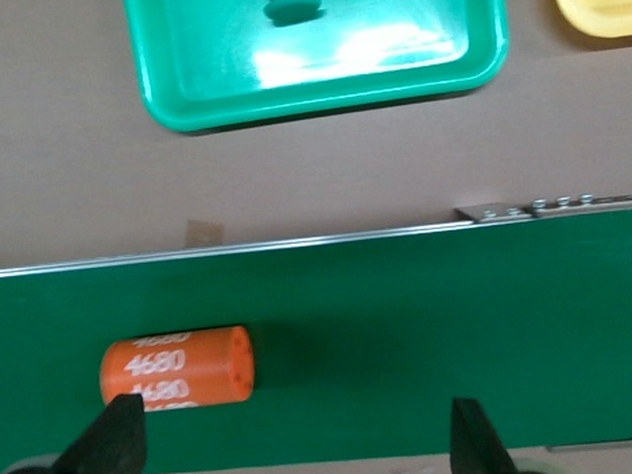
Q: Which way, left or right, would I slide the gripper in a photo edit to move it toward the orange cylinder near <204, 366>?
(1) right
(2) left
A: 2
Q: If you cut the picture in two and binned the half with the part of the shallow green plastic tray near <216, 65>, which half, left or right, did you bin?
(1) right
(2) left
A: 2
